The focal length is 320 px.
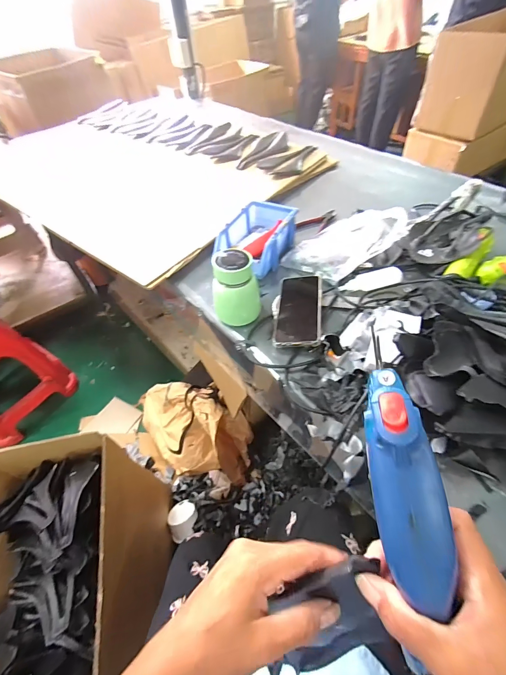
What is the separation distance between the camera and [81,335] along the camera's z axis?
1.851m

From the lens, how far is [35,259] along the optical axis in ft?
6.962

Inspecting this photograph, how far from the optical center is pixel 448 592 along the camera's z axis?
0.180 meters

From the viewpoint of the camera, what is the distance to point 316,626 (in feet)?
0.676

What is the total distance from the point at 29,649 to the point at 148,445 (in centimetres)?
71.9

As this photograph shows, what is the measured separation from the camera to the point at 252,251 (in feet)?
2.259

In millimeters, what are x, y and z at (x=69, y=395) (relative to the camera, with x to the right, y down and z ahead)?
(-875, 276, 1508)

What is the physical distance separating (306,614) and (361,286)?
51.7 cm

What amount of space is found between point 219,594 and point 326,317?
1.485ft

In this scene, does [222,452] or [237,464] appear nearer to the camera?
[222,452]

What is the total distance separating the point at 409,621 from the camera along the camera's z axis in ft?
0.595

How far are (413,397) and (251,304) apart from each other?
293 millimetres

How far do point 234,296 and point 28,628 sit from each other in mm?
809

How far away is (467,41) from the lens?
131.2 centimetres

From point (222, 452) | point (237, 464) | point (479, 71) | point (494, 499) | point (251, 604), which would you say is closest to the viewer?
point (251, 604)

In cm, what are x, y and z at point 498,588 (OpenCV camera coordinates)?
(13.8, 14.0, 17.7)

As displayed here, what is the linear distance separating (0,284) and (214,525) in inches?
81.25

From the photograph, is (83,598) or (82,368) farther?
(82,368)

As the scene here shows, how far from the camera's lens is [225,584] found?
0.208 meters

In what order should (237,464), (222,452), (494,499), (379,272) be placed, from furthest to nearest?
(237,464) > (222,452) > (379,272) > (494,499)

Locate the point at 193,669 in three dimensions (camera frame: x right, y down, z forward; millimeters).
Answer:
(-36, 198, 189)

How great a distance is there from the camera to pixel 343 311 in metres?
0.570

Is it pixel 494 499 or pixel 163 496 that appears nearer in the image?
pixel 494 499
